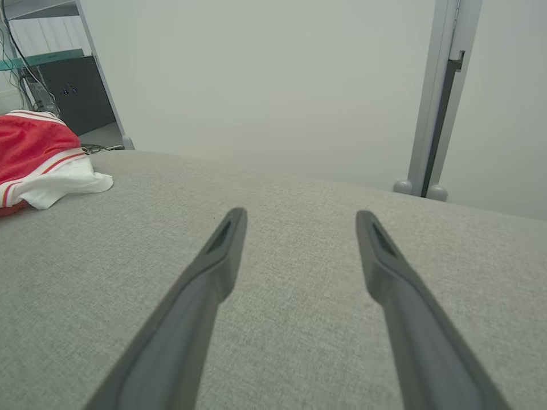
**What's the camera's distance to point (201, 234)? Give it in cm. No need to be exact. Number only.**
28

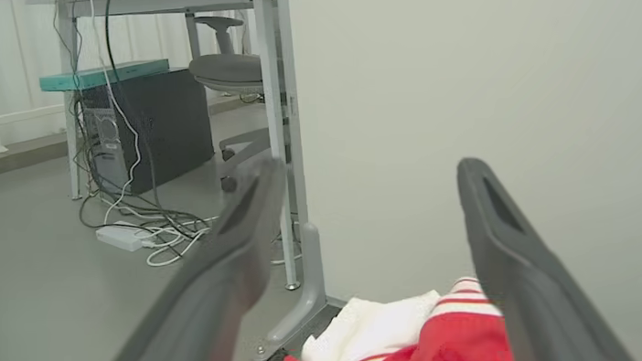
**What's the camera's distance to the office chair at (228, 71)? Give it in cm. No need to be exact. Number only.**
168

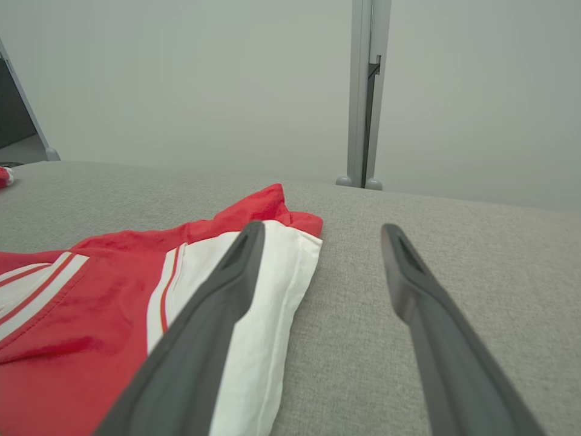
**What's the camera's distance to the garment at (91, 303)? Give it in cm. No need to be exact. Number only.**
21

